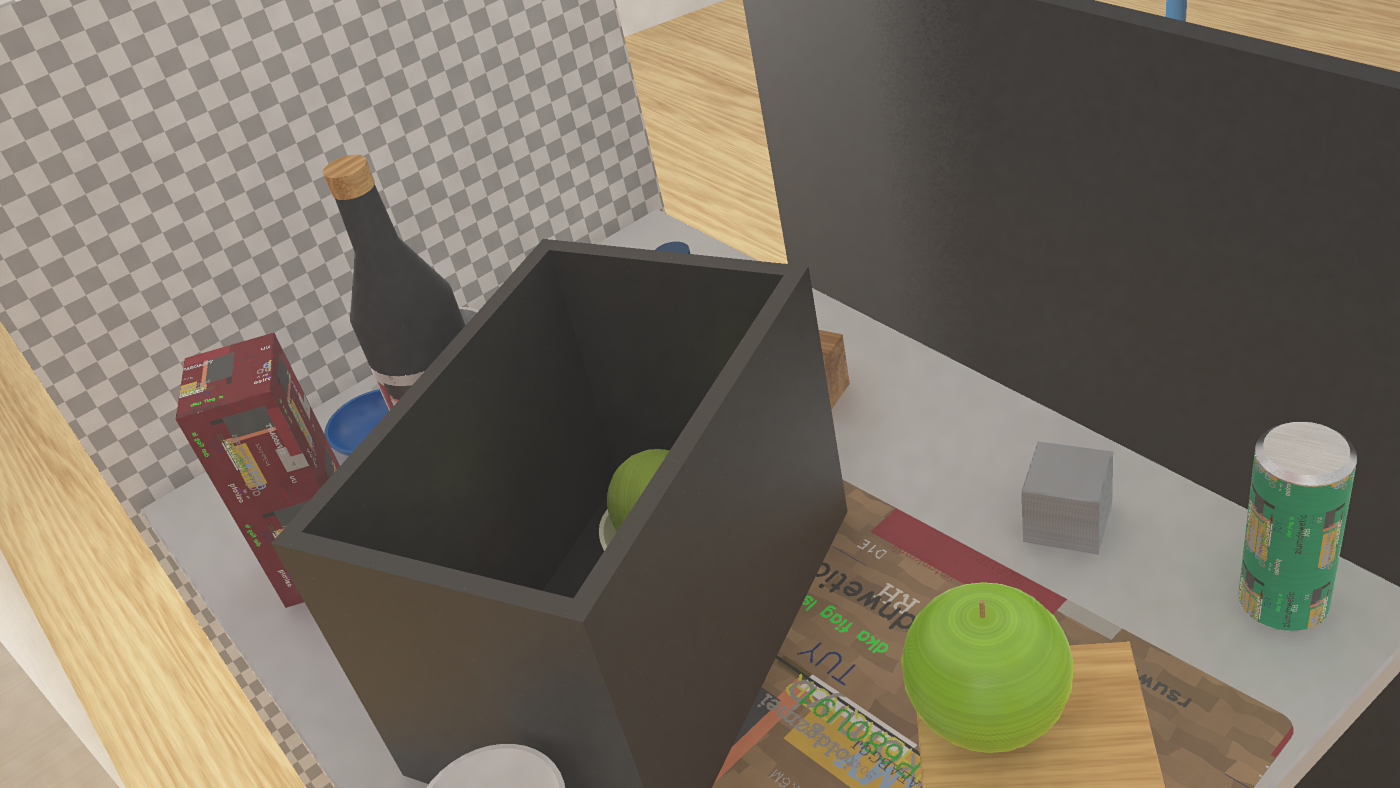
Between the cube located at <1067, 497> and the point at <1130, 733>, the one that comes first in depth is the point at <1130, 733>.
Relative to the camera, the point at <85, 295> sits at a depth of 39.7 inches.
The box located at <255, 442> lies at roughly 34.8 inches from the camera.
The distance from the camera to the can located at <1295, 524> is 29.0 inches.
